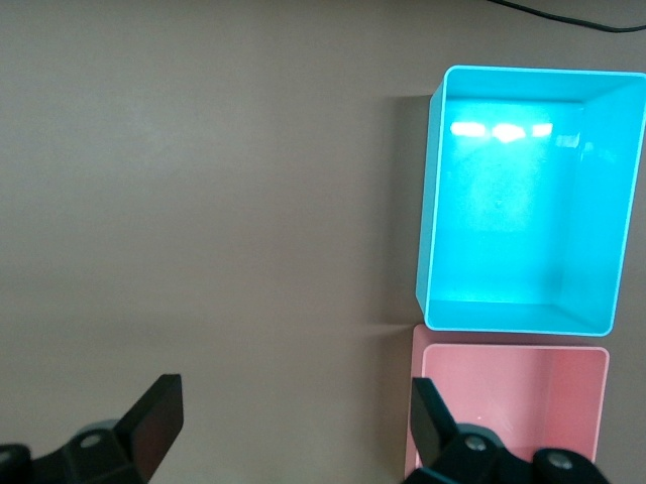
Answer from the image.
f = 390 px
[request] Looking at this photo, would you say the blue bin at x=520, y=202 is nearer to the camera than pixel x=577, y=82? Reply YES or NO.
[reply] NO.
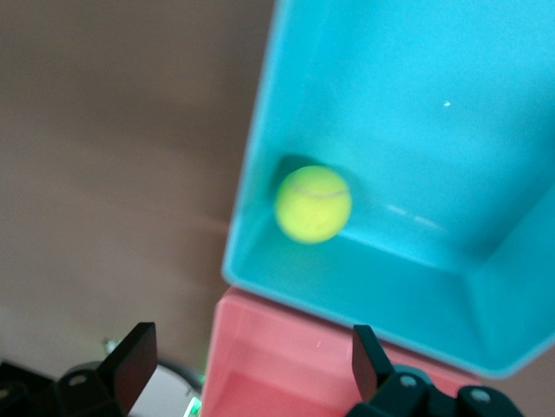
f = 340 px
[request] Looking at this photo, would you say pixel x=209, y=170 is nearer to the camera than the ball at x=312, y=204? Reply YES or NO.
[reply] NO.
